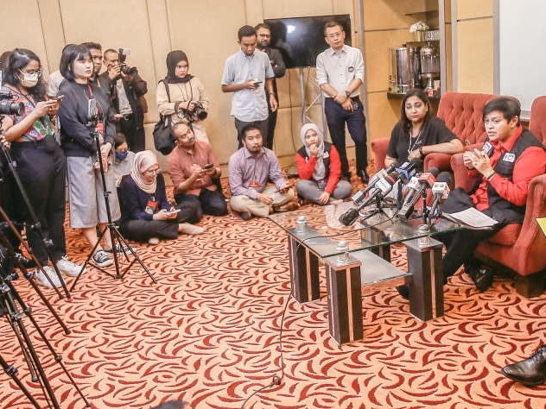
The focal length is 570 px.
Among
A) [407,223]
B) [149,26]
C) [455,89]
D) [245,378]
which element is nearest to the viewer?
[245,378]

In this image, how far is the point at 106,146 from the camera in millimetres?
3846

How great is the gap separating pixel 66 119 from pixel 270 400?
7.60 ft

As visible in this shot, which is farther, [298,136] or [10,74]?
[298,136]

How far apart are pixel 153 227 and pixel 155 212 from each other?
0.13 metres

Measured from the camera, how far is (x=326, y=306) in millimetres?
2902

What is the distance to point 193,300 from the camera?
3185 mm

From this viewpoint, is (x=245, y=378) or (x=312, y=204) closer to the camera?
(x=245, y=378)

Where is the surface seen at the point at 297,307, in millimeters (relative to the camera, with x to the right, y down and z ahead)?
(130, 546, 3002)

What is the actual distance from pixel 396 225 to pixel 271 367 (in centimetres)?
95

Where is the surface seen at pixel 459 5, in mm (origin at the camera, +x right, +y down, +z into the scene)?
(1506, -1612, 4550)

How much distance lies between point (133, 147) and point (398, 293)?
324 centimetres

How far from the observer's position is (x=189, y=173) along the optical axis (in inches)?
181

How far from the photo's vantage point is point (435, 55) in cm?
556

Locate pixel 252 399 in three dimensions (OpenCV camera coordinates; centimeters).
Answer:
(-8, 75, 220)

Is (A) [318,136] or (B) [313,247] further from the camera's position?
(A) [318,136]

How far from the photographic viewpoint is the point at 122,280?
3.56m

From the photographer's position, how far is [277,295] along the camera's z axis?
3160 mm

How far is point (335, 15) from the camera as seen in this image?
6302mm

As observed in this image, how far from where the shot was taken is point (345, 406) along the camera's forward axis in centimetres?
210

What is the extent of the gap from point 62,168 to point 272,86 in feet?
8.71

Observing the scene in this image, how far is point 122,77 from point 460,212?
3.46 metres

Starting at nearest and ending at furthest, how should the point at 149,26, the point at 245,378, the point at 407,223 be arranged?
1. the point at 245,378
2. the point at 407,223
3. the point at 149,26
